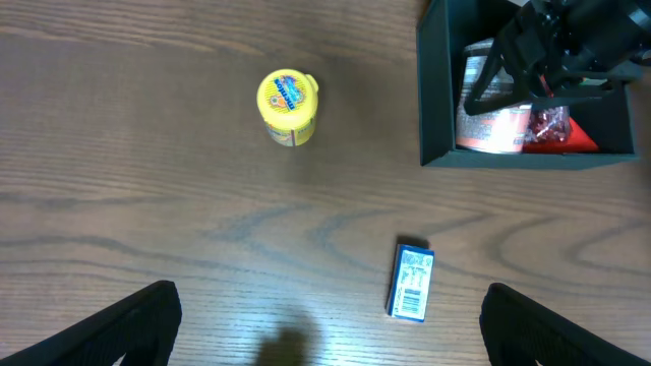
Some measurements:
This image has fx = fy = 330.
distance the yellow round-lidded tub @ (288, 98) and the small blue box @ (414, 258)
I need it in centimeters.
Around 21.2 cm, point to point.
How wide does the small blue box @ (414, 258) measure, in centimeters?
I'd put it at 3.8 cm.
Which one is closer to the lens, the small blue box @ (414, 258) or the yellow round-lidded tub @ (288, 98), in this image?
Looks like the yellow round-lidded tub.
Roughly how long would you say the small blue box @ (414, 258) is, in centimeters?
My estimate is 7.5 cm.
